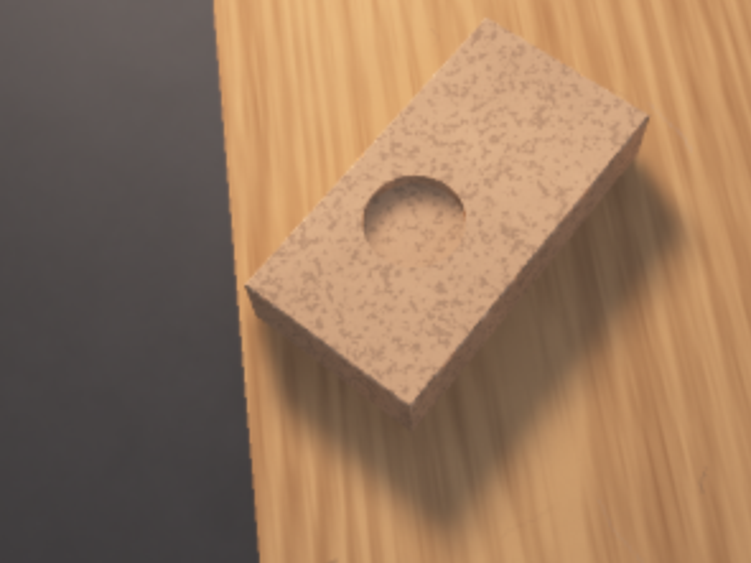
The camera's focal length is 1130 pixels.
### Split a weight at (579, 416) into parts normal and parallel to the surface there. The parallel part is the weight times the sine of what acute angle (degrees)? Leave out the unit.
0

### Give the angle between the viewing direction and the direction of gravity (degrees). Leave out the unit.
25

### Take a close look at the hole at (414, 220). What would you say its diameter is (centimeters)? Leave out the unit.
2.6

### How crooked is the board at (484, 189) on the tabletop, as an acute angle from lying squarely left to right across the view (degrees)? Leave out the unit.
51

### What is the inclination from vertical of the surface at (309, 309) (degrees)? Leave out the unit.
89

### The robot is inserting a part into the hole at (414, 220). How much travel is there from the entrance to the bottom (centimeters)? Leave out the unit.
0.4

